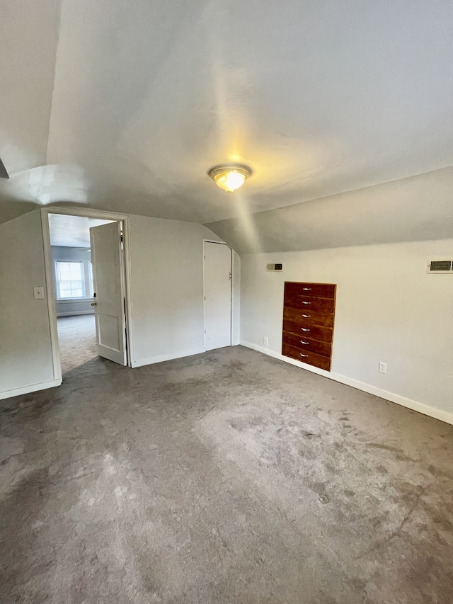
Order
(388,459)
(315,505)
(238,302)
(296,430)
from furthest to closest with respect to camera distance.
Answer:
(238,302)
(296,430)
(388,459)
(315,505)

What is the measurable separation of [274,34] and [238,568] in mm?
2219

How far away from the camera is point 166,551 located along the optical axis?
4.63ft

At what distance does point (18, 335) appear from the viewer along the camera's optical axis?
308 cm

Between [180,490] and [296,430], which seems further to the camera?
[296,430]

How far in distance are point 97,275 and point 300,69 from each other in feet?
13.1

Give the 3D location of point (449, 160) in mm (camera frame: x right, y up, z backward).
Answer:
(1487, 943, -1794)

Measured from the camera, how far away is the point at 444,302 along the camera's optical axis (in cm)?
259

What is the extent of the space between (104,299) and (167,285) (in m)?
1.01

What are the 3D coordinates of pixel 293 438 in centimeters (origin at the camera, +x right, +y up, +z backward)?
(59, -120, -236)

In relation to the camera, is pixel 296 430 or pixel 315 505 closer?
pixel 315 505

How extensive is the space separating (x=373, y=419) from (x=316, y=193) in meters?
2.26

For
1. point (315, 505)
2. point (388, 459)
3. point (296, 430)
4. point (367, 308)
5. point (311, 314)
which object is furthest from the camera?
point (311, 314)

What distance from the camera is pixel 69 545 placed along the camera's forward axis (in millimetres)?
1435

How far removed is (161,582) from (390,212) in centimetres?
313

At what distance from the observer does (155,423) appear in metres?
2.58

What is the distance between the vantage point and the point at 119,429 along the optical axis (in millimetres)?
2486

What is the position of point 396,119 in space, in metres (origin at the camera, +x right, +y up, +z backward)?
(0.83, 0.89, -1.32)

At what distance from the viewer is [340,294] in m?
3.45

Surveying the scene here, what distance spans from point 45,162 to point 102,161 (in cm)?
34

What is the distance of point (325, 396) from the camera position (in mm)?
3123

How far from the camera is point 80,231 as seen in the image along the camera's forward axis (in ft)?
18.2

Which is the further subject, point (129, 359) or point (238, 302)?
point (238, 302)
